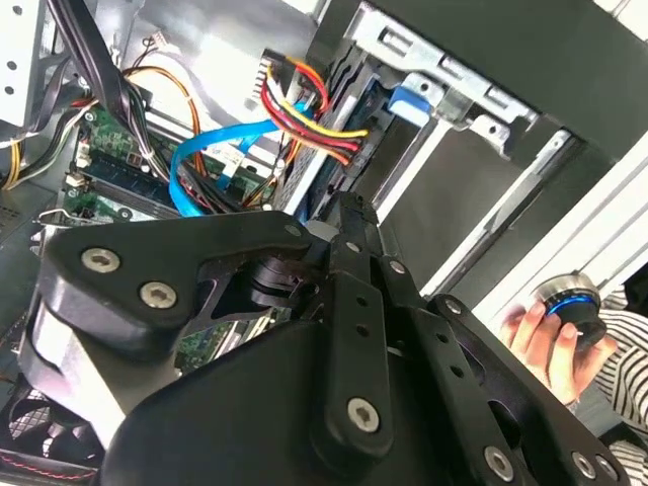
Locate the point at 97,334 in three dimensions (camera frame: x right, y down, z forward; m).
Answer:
(-0.037, 0.015, 0.065)

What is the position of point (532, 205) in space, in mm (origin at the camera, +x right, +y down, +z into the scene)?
(90, -15, 171)

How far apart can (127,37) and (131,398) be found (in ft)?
0.777

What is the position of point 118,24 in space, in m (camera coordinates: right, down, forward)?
(-0.117, -0.125, 0.228)

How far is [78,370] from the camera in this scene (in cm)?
6.5

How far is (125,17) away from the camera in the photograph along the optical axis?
22.6 centimetres

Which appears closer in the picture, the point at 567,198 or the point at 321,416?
the point at 321,416

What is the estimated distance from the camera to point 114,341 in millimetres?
65

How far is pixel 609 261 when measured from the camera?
1.350ft

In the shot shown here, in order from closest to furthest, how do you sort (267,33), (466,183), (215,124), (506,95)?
(506,95) → (466,183) → (267,33) → (215,124)

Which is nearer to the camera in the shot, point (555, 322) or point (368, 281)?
point (368, 281)

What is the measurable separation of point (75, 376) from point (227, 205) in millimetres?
214

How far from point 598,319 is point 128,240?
0.451m

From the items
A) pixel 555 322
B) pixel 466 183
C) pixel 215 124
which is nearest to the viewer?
pixel 466 183

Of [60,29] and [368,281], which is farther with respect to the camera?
[60,29]

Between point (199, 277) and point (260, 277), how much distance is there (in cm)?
2.5

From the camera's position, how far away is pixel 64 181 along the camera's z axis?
1.105 ft

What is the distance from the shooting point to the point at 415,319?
0.097 metres

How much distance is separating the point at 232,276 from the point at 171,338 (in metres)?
0.038

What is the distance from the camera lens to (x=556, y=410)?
0.091 metres

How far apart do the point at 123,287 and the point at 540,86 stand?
0.151 m

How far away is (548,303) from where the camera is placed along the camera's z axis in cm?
41.2

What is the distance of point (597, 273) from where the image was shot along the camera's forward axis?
0.420 meters
